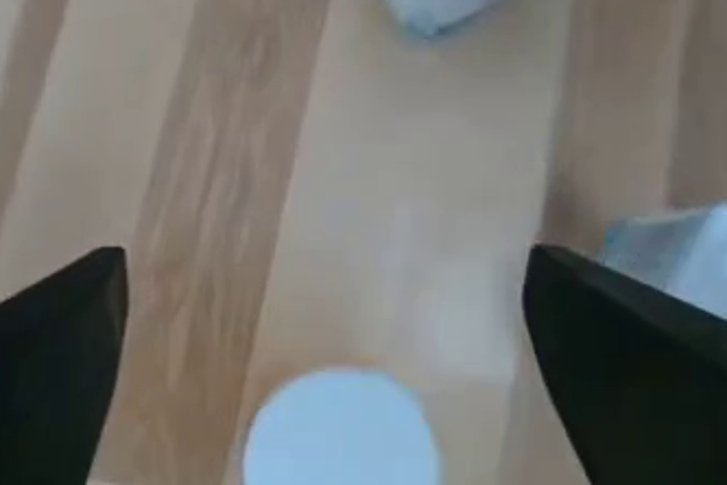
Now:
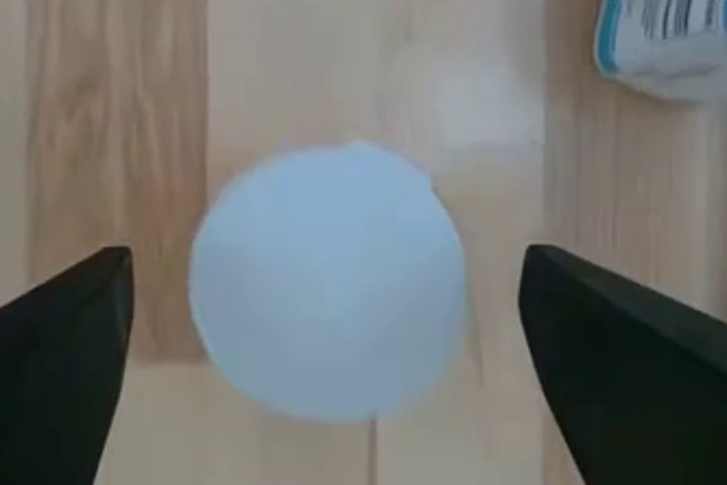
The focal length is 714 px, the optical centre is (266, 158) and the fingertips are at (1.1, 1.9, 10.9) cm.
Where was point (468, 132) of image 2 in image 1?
[458, 364]
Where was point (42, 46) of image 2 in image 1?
[151, 223]
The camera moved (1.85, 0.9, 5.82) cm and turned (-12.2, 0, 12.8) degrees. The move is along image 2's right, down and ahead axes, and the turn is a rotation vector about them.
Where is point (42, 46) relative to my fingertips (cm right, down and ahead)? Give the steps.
Match in image 1: (151, 223)
Lens distortion: small
Without the rotation = (151, 223) rotated by (12.2, 0, -12.8) degrees = (151, 96)
Shift in x = 151 - 42 = 109 px
Pixels from centre = 151 - 266 = -115 px
Depth = (focal length * move right - pixels from centre * move ahead) / shift = (714 * 1.85 - (-115) * 5.82) / 109 = (1320.9 - (-669.3)) / 109 = 1990.2 / 109 = 18.3 cm
Right of the camera = (x - centre x) * depth / focal length = (42 - 266) * 18.3 / 714 = -5.7 cm
Down from the camera = (y - centre y) * depth / focal length = (46 - 158) * 18.3 / 714 = -2.9 cm
Offset = (right, down, depth) - fingertips = (-5.7, -2.9, 18.3) - (1.1, 1.9, 10.9) = (-6.8, -4.8, 7.4) cm
Between the fingers? no
